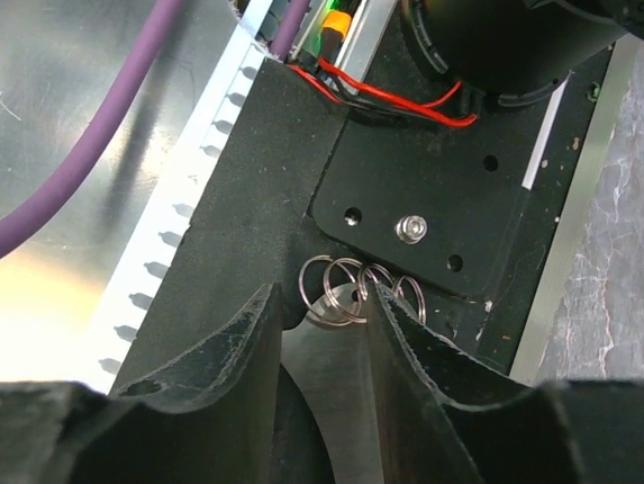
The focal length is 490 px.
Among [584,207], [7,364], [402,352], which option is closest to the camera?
[402,352]

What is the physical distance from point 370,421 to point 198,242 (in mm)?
84

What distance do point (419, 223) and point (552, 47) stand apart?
67 mm

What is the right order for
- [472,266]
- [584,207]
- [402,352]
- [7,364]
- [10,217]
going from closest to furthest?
1. [402,352]
2. [10,217]
3. [7,364]
4. [472,266]
5. [584,207]

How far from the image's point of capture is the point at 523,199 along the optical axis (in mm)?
180

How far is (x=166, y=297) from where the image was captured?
0.156m

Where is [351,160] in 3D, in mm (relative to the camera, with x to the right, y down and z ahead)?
(10, -28, 167)

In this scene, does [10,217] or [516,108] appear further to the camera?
[516,108]

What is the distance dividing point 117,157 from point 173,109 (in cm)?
2.4

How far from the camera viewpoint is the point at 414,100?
0.171 m

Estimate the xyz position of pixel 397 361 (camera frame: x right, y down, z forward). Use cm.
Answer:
(1.4, 2.2, 8.8)

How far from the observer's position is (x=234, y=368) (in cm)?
8.5

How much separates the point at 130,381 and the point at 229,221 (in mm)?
59

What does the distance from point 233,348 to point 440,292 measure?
3.99 inches

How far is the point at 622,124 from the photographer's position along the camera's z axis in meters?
0.204

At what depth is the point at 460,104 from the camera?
173 millimetres

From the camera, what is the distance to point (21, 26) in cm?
15.7

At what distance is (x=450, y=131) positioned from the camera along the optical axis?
175mm

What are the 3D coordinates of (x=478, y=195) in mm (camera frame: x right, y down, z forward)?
(57, -17, 175)

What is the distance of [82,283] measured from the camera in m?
0.154

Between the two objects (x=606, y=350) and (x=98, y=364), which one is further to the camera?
(x=606, y=350)

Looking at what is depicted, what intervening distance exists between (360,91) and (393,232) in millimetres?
50

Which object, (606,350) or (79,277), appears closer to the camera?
(79,277)
